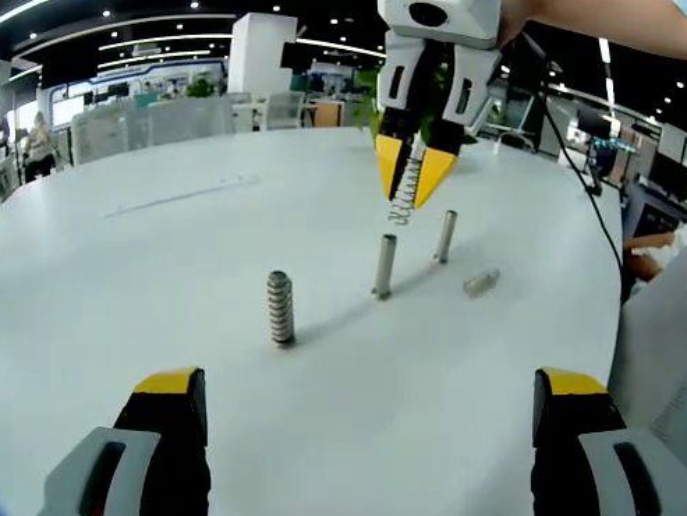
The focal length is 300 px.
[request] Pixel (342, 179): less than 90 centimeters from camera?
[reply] Yes.
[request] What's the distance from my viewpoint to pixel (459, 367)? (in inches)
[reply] 7.5 inches.
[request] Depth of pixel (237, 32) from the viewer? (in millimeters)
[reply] 4213 millimeters.
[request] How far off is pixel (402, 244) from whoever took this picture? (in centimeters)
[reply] 34.5 centimeters.
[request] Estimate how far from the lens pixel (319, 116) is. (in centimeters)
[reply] 441.0 centimeters.
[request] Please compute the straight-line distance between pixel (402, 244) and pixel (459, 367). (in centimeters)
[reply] 18.2 centimeters.
